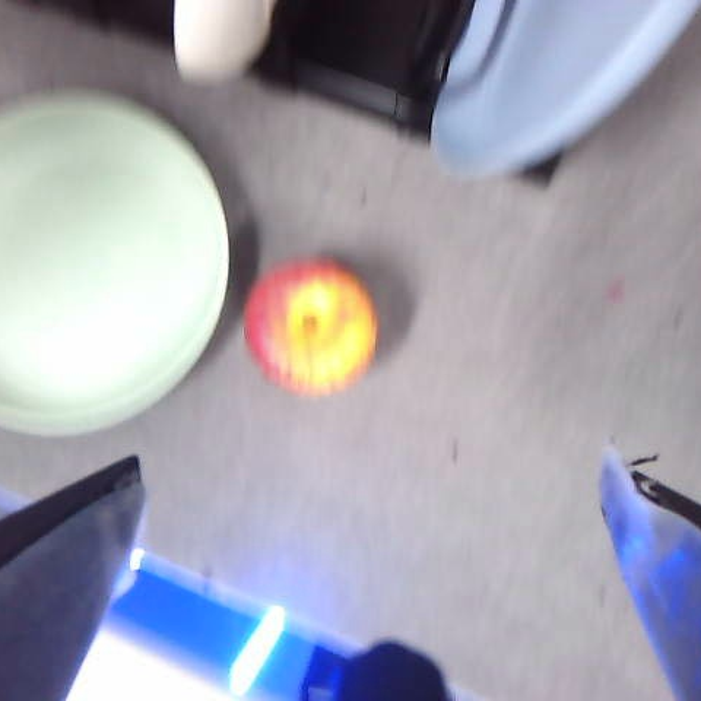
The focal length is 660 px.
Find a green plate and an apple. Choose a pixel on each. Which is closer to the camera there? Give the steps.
Green plate: at (64, 259), depth: about 40.9 cm
Apple: at (311, 327), depth: about 33.6 cm
Compare the depths: 33.6 < 40.9
Answer: apple
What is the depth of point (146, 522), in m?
0.395
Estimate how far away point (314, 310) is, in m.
0.336
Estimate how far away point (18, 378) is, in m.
0.399
